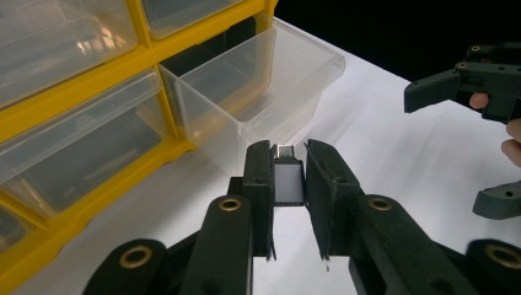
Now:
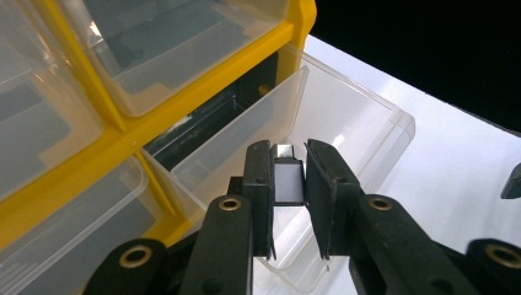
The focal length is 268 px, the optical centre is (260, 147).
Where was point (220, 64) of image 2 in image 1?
[212, 16]
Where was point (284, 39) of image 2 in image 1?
[259, 8]
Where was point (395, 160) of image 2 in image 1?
[350, 113]
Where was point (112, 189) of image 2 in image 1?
[139, 86]
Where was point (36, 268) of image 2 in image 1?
[93, 123]
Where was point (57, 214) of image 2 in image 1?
[107, 92]
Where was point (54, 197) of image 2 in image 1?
[107, 77]
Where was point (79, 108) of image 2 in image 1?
[125, 24]
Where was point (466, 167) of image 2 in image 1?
[408, 122]
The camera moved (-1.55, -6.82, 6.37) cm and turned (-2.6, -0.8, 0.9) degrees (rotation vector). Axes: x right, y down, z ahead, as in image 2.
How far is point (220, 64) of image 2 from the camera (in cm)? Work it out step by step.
Same point in image 1: (212, 16)
Lens distortion: small
Without the rotation = (212, 16) rotated by (2.6, 0.8, -0.9) degrees = (213, 2)
Disparity in y = 2 - 64 = -62 px
Pixels from centre = 2 - 147 = -145 px
Depth = (focal length · move down - pixels from centre · move ahead) / disparity = (268 · (-6.82) - (-145) · 6.37) / (-62) = (-1827.76 - (-923.65)) / (-62) = -904.11 / (-62) = 14.6 cm
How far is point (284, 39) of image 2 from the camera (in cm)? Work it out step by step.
Same point in image 1: (259, 8)
Lens distortion: small
Without the rotation = (259, 8) rotated by (2.6, 0.8, -0.9) degrees = (260, -8)
Disparity in y = -8 - 39 = -47 px
Pixels from centre = -8 - 147 = -155 px
Depth = (focal length · move down - pixels from centre · move ahead) / disparity = (268 · (-6.82) - (-155) · 6.37) / (-47) = (-1827.76 - (-987.35)) / (-47) = -840.41 / (-47) = 17.9 cm
